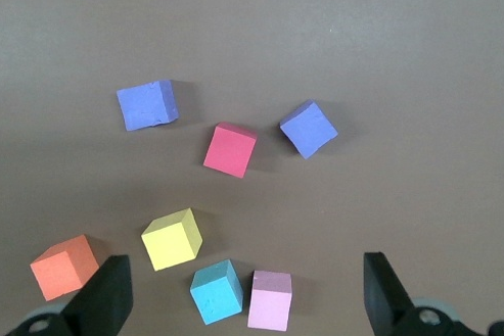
1. Between the purple cube at (147, 105) and the pink block at (232, 144), which has the smaller pixel column number, counting from the image's left edge: the pink block at (232, 144) or the purple cube at (147, 105)?
The purple cube.
2. Camera's-eye view: which sideways move, right or left, would risk hitting the purple cube at (147, 105)?
Left.
